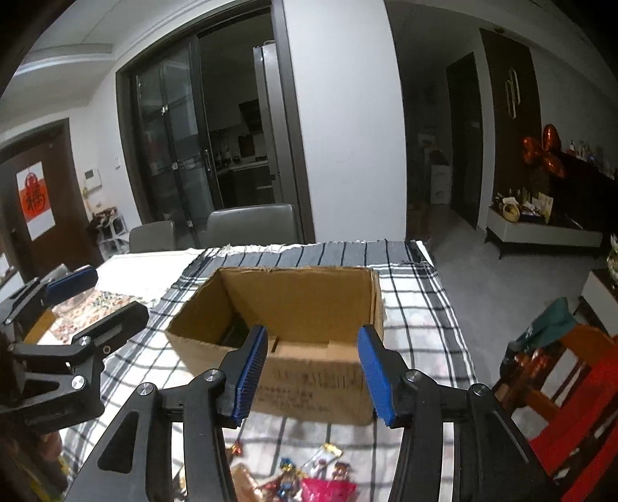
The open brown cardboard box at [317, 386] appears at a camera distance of 8 in.
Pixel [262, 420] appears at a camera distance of 11 in.
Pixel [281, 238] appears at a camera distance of 30 in.
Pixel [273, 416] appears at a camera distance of 11 in.
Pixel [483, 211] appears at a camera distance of 81 in.
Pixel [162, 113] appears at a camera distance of 51 in.
